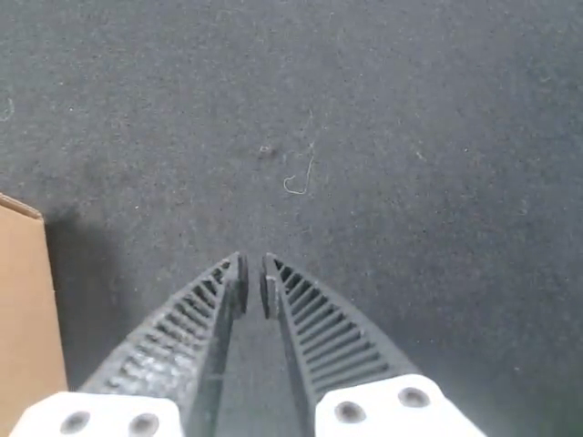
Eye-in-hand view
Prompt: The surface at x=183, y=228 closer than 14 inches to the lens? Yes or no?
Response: yes

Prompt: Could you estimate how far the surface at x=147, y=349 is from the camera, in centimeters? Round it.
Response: 9 centimeters

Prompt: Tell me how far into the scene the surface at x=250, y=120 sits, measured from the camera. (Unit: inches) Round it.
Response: 8 inches

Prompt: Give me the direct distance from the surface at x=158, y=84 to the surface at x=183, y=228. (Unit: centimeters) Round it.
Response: 8 centimeters

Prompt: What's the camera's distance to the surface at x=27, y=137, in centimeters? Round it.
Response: 21 centimeters

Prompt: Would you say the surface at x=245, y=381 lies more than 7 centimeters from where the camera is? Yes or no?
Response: yes

